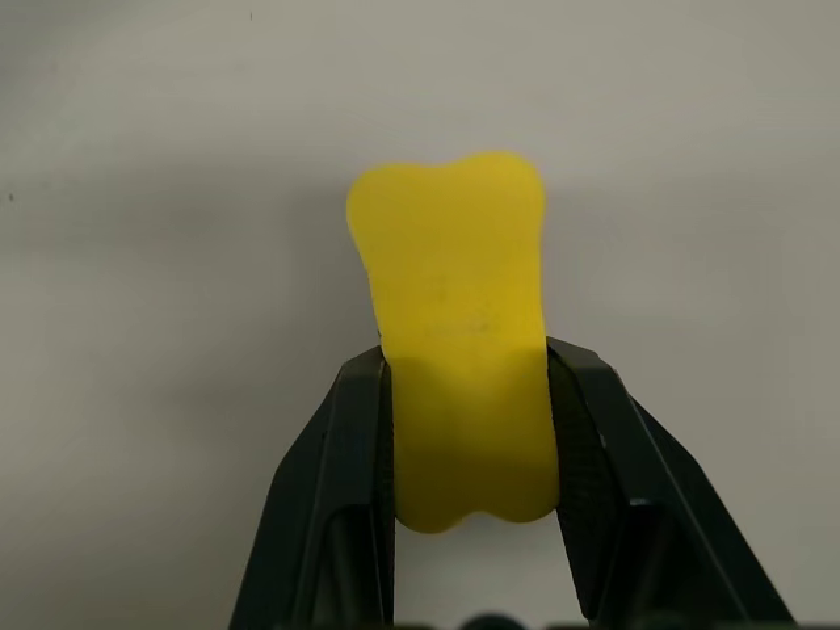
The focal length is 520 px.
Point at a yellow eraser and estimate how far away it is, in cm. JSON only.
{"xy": [444, 235], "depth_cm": 8.9}
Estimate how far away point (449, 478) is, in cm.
8.3
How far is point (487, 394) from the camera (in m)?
0.08
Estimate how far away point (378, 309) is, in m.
0.09
